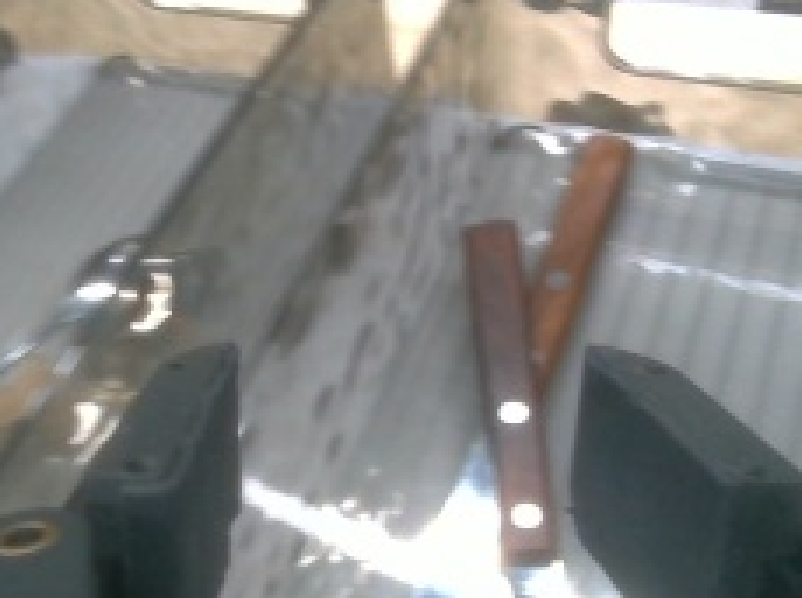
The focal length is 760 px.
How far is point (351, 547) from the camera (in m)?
0.207
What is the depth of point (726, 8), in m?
0.209
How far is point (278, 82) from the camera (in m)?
0.209
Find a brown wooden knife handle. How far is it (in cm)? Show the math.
Position in the image: (492, 239)
Edge pixels: (489, 226), (532, 566)
Size in pixels = sqrt((532 - 489)^2 + (566 - 226)^2) = 343 px
Real size: about 9.7 cm
Depth = focal length * real size / size in pixels = 760 * 9.7 / 343 = 21.5 cm
